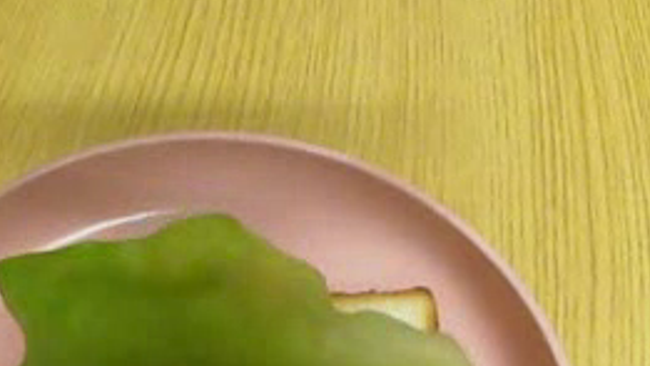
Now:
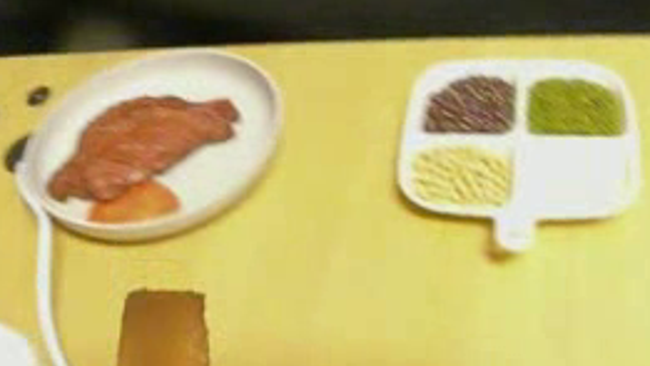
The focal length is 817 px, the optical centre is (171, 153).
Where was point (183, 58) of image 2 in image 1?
out of view
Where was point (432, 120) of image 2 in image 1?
out of view
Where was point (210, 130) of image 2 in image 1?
out of view
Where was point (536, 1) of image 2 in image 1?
out of view
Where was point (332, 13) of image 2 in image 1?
out of view
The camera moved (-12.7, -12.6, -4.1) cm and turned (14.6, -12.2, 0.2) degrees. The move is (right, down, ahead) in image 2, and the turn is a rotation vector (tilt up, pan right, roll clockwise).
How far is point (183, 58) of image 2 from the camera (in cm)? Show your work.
Same point in image 1: out of view, so can't triangulate
Depth by eye: about 68.1 cm
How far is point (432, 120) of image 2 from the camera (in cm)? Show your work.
Same point in image 1: out of view, so can't triangulate
Depth by eye: about 54.9 cm
